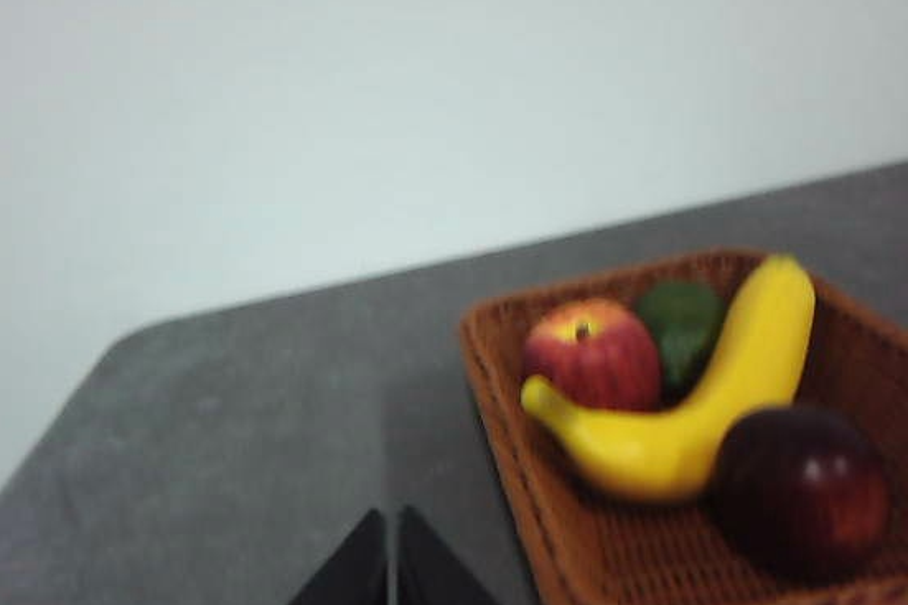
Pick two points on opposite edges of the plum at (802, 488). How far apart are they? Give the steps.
Actual size ≈ 6.5 cm
Edge pixels: (777, 574), (826, 411)
Apparent size = √((826 - 777)² + (574 - 411)²) = 170 px
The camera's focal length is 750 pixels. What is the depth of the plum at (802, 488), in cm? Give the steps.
Depth = focal length · actual size / apparent size = 750 · 6.5 / 170 = 28.7 cm
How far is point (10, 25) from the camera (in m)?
0.636
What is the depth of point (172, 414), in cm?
56.7
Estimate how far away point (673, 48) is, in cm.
67.8
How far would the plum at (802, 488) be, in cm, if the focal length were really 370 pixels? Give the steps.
Depth = focal length · actual size / apparent size = 370 · 6.5 / 170 = 14.1 cm
